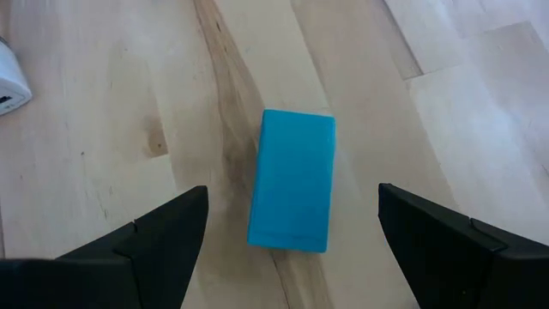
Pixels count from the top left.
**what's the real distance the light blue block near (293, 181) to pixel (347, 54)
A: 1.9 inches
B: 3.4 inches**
B

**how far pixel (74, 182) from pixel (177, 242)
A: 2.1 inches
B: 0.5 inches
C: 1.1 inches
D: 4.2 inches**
D

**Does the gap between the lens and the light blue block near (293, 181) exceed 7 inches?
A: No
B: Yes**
A

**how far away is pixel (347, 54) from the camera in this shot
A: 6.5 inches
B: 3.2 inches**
A

